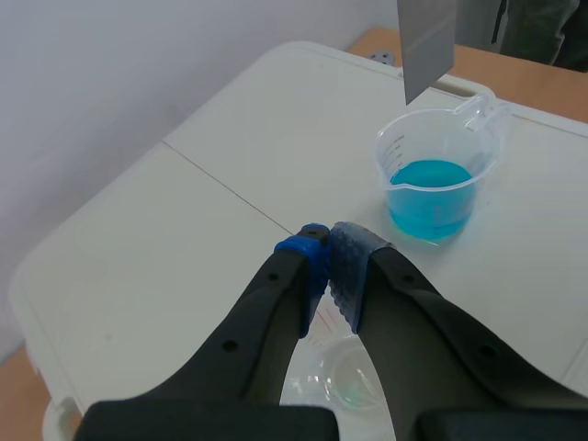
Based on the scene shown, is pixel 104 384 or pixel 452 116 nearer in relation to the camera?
pixel 452 116

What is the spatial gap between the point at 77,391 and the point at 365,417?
268 millimetres

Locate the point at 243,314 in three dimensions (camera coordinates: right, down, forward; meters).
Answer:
(-0.010, 0.016, 0.065)

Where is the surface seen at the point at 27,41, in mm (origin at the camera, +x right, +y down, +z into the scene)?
(-355, -244, 471)

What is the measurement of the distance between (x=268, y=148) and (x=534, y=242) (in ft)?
0.99

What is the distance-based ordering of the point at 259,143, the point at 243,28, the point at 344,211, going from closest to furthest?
the point at 344,211
the point at 259,143
the point at 243,28

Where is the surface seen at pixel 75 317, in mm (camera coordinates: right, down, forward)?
(-240, 98, 389)

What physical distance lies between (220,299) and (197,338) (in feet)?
0.14

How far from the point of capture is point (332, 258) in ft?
0.35

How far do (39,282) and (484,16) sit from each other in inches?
57.35

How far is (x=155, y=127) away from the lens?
65.3cm

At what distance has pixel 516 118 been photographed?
0.38 m

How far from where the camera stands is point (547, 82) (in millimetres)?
675

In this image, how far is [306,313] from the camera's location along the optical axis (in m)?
0.10

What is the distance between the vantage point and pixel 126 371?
0.34 meters

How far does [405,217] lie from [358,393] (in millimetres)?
149

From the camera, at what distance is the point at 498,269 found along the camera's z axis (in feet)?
0.98

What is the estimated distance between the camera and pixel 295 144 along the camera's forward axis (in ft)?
1.46

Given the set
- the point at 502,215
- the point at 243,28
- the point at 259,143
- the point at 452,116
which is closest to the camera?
the point at 452,116

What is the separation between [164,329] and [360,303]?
12.21 inches

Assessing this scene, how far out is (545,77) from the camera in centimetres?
68.1

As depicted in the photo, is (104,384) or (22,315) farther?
(22,315)

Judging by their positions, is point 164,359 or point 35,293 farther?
point 35,293
